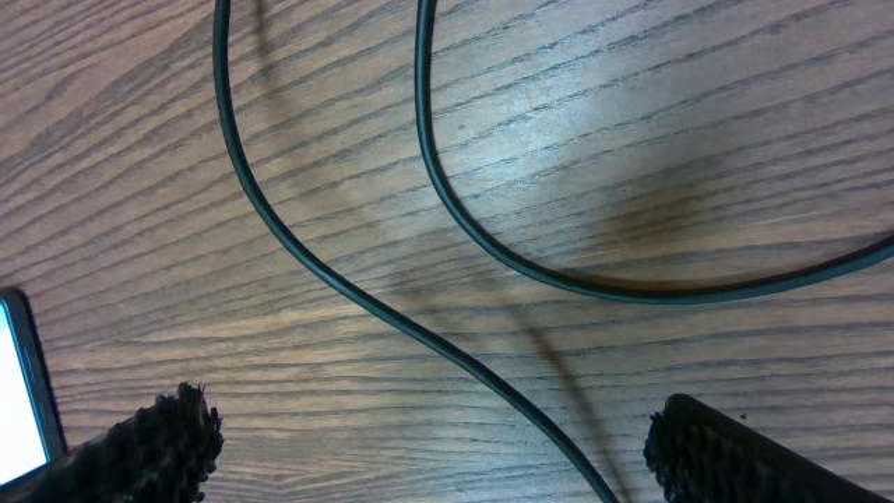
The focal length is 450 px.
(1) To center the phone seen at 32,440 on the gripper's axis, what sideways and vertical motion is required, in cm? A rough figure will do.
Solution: The gripper should go 21 centimetres to the left and 11 centimetres down.
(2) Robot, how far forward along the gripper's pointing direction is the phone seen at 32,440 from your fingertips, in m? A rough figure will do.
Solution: About 0.10 metres, forward only.
